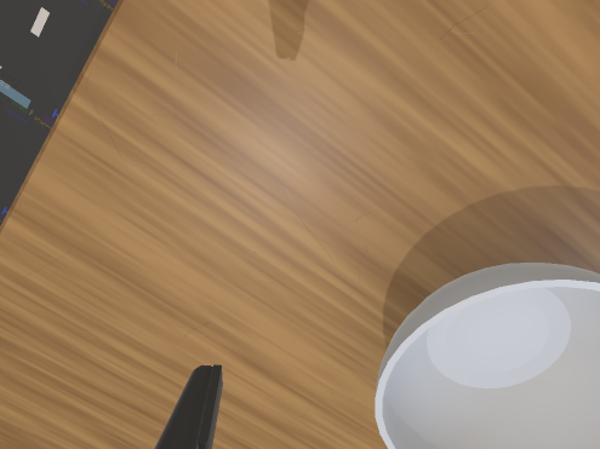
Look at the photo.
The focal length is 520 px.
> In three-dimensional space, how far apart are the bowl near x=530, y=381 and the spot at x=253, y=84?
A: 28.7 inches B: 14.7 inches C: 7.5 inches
C
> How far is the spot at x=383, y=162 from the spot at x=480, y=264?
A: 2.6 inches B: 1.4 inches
A
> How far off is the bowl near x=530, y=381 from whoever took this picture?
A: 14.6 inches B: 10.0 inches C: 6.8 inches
B
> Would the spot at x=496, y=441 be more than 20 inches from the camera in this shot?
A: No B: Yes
A
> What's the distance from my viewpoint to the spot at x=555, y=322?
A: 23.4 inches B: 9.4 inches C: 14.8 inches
B
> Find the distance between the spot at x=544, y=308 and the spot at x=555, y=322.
0.4 inches
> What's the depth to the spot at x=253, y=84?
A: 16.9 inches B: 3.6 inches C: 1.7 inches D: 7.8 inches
D
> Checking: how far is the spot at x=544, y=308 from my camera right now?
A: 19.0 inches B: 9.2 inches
B
